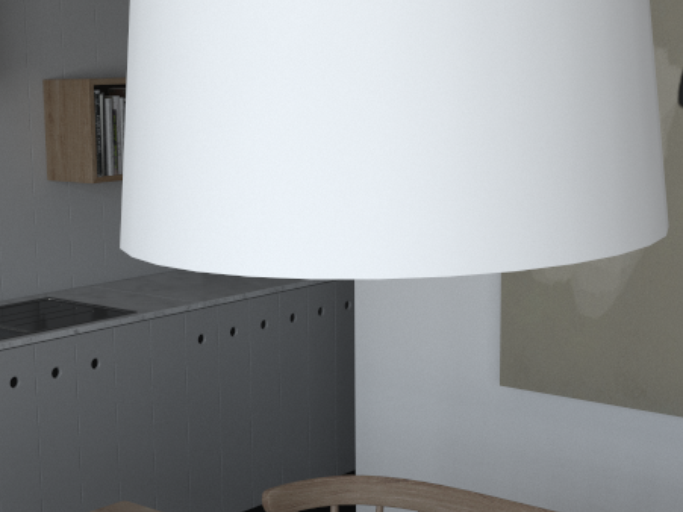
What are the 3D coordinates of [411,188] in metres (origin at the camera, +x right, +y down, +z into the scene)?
(0.05, -0.05, 0.91)

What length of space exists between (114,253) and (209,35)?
3965 mm

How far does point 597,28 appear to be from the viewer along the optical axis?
955 millimetres

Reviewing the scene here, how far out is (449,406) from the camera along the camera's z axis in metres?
3.22

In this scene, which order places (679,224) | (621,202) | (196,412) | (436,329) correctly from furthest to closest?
(196,412), (436,329), (679,224), (621,202)

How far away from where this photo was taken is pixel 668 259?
2.75 metres

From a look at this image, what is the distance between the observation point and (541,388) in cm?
298

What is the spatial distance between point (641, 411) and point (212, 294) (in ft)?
6.50

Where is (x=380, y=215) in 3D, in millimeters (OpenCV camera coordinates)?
(26, -27, 907)

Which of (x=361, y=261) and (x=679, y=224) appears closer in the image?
(x=361, y=261)

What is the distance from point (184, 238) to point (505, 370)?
214 centimetres

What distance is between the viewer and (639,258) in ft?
9.16

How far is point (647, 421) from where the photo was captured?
9.48 ft

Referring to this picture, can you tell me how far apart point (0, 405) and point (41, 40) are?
1.36m

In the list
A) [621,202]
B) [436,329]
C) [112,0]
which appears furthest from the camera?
[112,0]

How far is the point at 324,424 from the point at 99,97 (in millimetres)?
1474

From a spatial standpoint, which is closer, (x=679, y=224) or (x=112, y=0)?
(x=679, y=224)

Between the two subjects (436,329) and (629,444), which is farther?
(436,329)

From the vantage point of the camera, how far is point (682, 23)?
2.68 meters

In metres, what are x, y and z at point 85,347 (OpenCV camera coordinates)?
(-0.78, 0.28, 4.03)

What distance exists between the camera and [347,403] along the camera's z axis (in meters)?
5.05

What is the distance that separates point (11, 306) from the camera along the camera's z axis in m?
4.35

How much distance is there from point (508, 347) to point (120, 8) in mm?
2363
